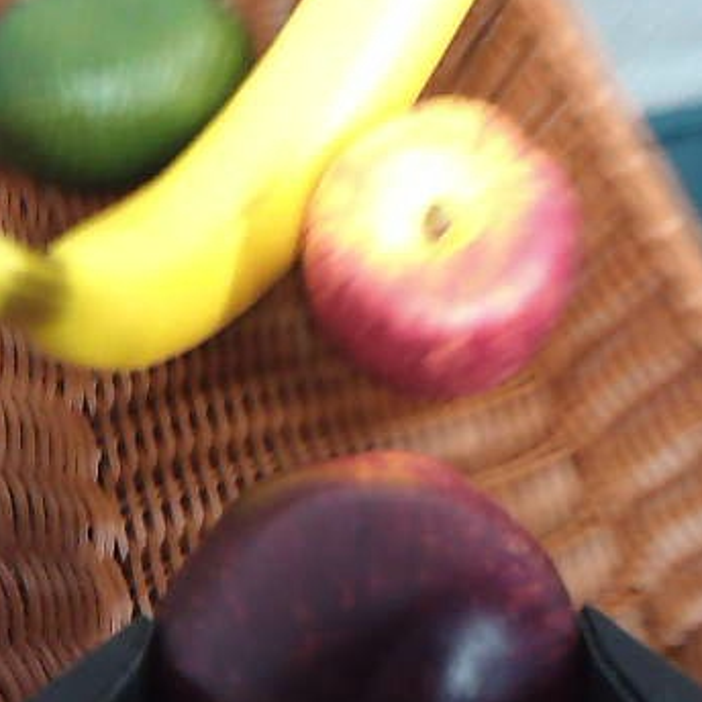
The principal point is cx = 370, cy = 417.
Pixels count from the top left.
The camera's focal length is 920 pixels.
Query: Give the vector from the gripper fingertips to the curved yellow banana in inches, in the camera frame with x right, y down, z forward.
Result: (-1.3, -3.8, 4.5)
